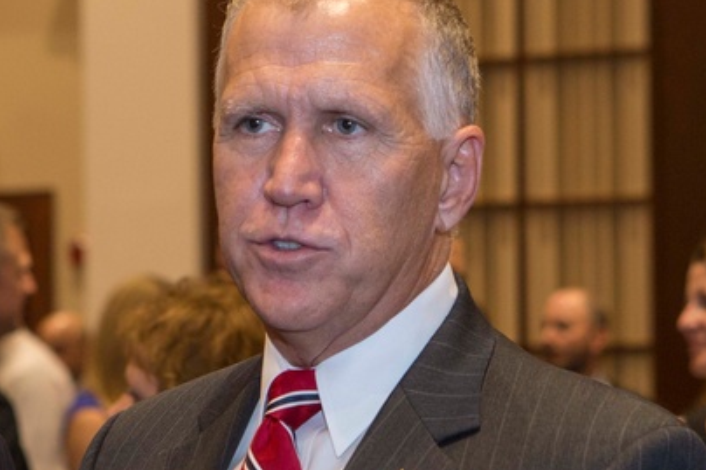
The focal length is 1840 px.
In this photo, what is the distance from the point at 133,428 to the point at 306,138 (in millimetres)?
497

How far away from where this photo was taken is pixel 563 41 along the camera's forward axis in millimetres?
9018

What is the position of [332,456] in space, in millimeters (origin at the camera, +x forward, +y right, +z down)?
(2128, -23, 256)

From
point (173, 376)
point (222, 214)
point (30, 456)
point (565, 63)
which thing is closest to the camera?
point (222, 214)

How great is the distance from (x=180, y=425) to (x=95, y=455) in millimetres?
155

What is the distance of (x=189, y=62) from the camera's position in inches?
376

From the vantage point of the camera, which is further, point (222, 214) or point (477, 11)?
point (477, 11)

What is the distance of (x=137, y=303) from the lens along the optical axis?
511 cm

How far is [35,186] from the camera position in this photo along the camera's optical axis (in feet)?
34.1

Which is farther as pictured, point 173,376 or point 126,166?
point 126,166

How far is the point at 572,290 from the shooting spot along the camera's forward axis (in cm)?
813

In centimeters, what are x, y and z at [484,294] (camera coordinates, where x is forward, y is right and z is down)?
(914, 65, 29)

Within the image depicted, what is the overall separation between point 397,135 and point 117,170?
301 inches

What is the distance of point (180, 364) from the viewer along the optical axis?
3.45 metres

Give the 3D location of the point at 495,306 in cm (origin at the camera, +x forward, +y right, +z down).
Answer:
(910, 70, 35)

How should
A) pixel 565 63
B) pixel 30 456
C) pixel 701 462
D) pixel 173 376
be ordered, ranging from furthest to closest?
pixel 565 63 → pixel 30 456 → pixel 173 376 → pixel 701 462

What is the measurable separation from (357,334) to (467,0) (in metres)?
7.15

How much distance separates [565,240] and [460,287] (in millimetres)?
6766

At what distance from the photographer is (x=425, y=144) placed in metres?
2.20

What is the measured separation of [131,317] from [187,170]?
571cm

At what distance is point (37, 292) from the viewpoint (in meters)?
10.4

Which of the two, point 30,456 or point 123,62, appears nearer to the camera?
point 30,456

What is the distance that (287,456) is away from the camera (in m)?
2.16
